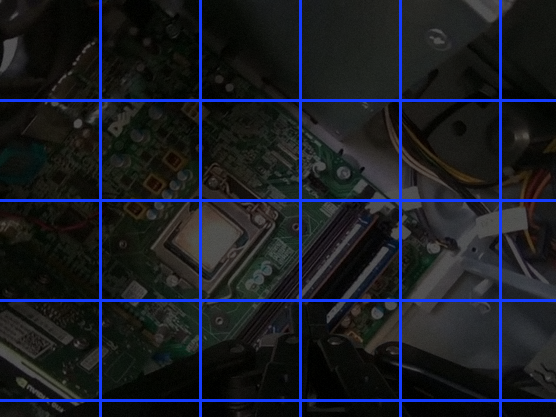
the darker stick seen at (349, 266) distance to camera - 19.1cm.
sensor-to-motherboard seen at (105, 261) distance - 20.9cm.
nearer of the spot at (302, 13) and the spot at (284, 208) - The spot at (302, 13).
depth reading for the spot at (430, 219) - 22.1cm.
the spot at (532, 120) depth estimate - 21.7cm.
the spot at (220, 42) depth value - 20.5cm.
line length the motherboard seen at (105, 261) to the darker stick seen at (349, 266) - 14.7cm.
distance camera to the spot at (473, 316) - 23.2cm.
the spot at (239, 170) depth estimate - 20.7cm.
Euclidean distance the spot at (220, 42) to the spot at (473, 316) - 24.3cm.
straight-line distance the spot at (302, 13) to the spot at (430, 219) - 15.8cm.
